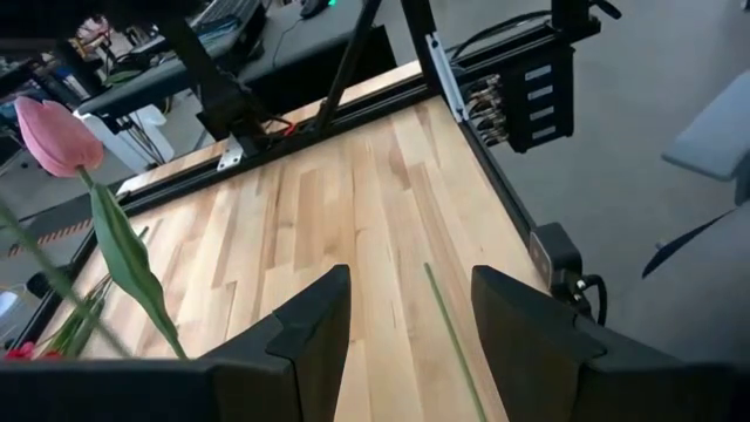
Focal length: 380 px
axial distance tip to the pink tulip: 12.4 centimetres
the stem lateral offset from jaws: right by 5.7 centimetres
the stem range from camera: 35.2 centimetres
